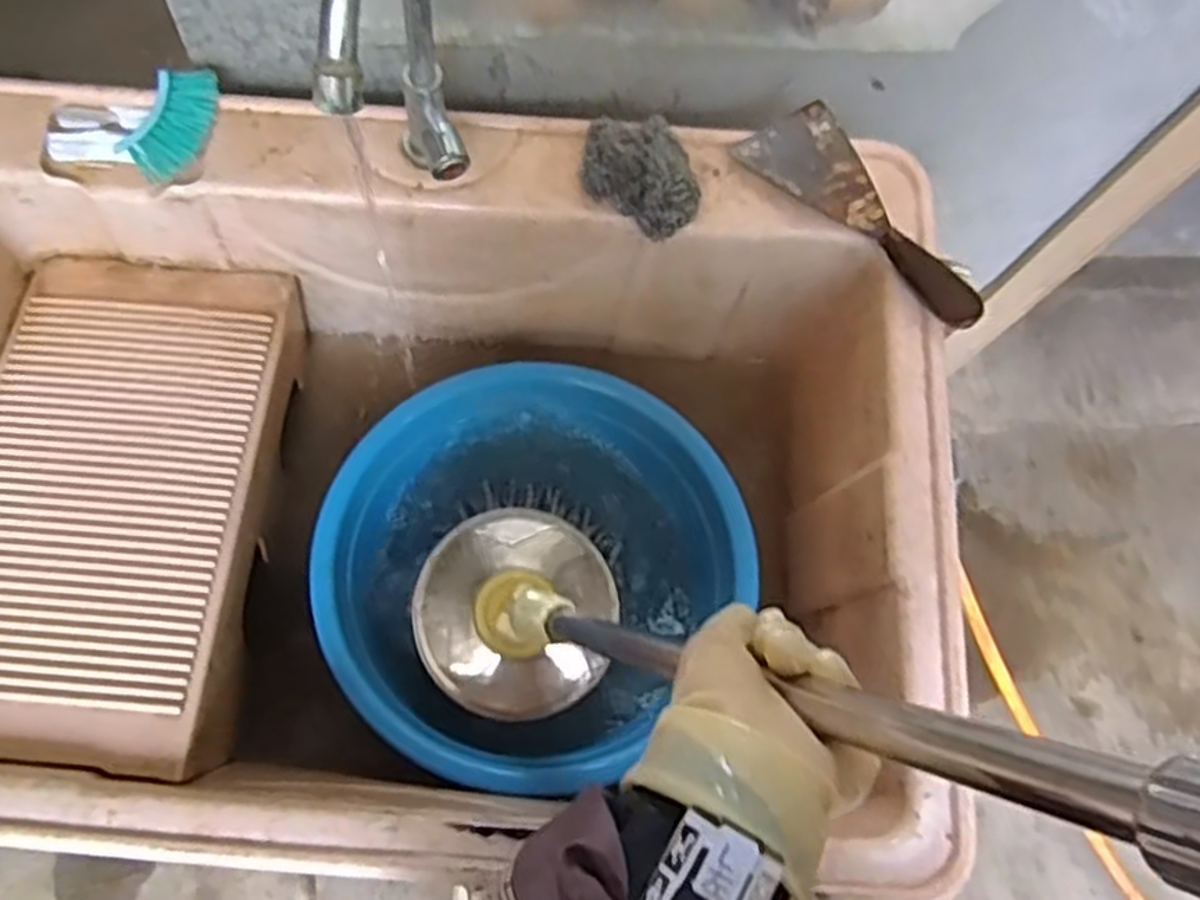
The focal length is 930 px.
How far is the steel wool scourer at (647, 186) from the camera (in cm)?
69.6
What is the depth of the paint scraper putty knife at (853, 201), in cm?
69.7
